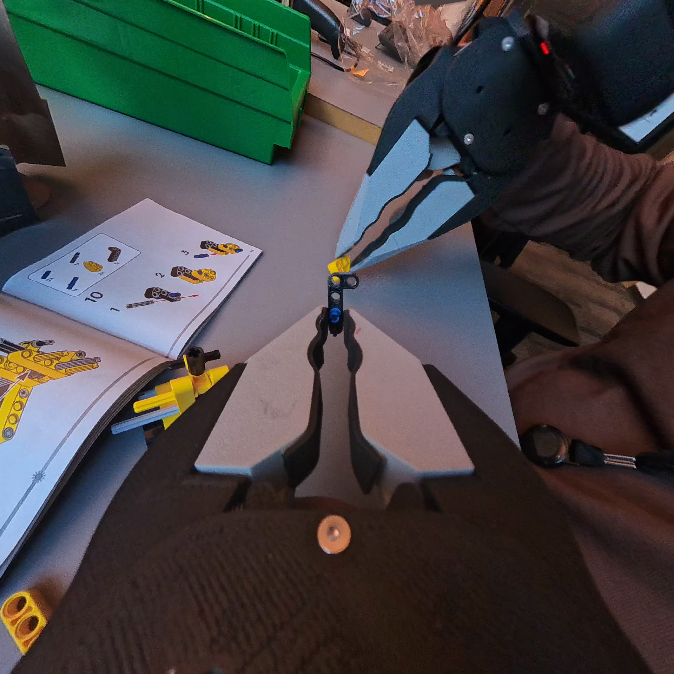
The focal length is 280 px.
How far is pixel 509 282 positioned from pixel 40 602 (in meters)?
0.53

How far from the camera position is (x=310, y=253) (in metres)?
0.26

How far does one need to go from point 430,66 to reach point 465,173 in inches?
2.45

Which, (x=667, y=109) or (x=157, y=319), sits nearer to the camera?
(x=157, y=319)

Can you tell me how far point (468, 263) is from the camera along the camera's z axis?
13.62 inches

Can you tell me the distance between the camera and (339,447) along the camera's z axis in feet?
0.56

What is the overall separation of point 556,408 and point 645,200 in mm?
232

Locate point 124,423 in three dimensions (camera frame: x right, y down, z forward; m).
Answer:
(-0.097, 0.040, 0.130)

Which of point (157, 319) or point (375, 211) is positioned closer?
point (157, 319)

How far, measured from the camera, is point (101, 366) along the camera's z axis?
0.433 feet

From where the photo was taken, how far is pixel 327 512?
0.05 metres

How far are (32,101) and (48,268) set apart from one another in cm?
10.1

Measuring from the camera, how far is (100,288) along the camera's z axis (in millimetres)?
174

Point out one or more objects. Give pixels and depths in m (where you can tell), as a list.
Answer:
- blue pin (334, 316): 0.139 m
- black L-shaped beam (337, 293)
- yellow part-built assembly (178, 386): 0.123 m
- open instruction booklet (120, 291): 0.176 m
- yellow connector (21, 616): 0.096 m
- sleeve (583, 204): 0.282 m

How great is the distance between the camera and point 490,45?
0.15m

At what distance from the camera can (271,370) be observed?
3.63 inches

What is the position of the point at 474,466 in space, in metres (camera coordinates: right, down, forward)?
(0.031, 0.030, 0.065)

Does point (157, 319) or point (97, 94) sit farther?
point (97, 94)
